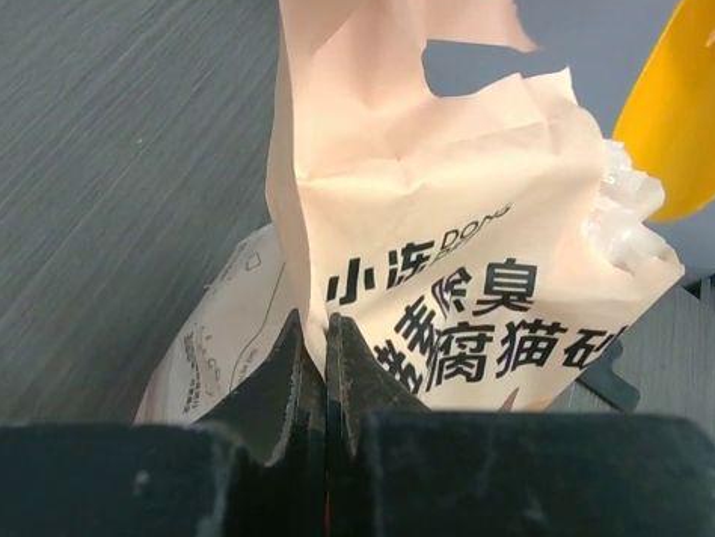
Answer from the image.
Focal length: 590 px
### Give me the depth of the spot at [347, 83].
154 millimeters

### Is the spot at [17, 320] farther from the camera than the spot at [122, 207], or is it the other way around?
the spot at [122, 207]

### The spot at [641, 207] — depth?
208 millimeters

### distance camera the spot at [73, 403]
297 millimeters

